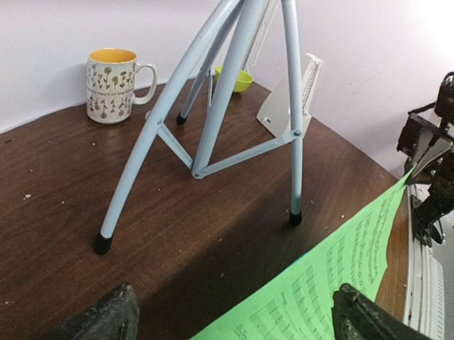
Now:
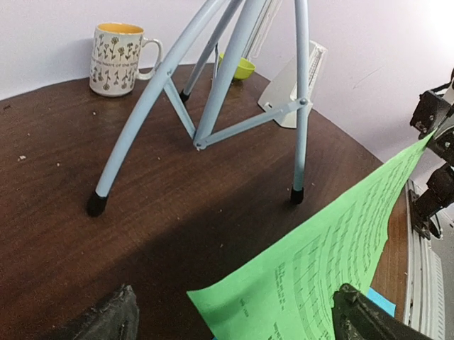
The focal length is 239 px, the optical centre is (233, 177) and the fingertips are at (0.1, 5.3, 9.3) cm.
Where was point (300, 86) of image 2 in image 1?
[293, 114]
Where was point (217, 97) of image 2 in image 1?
[212, 127]
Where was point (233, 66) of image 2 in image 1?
[227, 92]
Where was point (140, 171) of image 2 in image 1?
[141, 205]
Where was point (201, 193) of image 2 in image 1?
[201, 223]
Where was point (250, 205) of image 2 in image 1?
[250, 231]
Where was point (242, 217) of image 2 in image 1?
[242, 244]
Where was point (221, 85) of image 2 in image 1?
[216, 114]
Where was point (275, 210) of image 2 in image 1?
[274, 233]
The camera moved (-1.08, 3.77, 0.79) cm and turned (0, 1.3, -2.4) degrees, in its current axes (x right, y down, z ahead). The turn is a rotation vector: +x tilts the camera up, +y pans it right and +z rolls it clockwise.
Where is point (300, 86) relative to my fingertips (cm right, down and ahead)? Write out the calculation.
Match in image 1: (293, 114)
Lens distortion: too large to triangulate
Estimated depth ≈ 24.5 cm
Right of the camera ≈ 7.4 cm
Down from the camera ≈ -10.1 cm
From the fingertips = (right, down, depth) - fingertips = (7.4, -10.1, 24.5) - (0.1, 5.3, 9.3) = (7.3, -15.4, 15.2) cm
Is that point where the fingertips would close? no
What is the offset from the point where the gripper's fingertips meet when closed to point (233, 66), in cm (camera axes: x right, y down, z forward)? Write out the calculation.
Match in image 1: (227, 92)
Lens distortion: too large to triangulate
Estimated depth ≈ 24.5 cm
Right of the camera ≈ 0.0 cm
Down from the camera ≈ -12.3 cm
From the fingertips = (right, down, depth) - fingertips = (0.0, -12.3, 24.5) - (0.1, 5.3, 9.3) = (-0.1, -17.6, 15.2) cm
Is that point where the fingertips would close? no
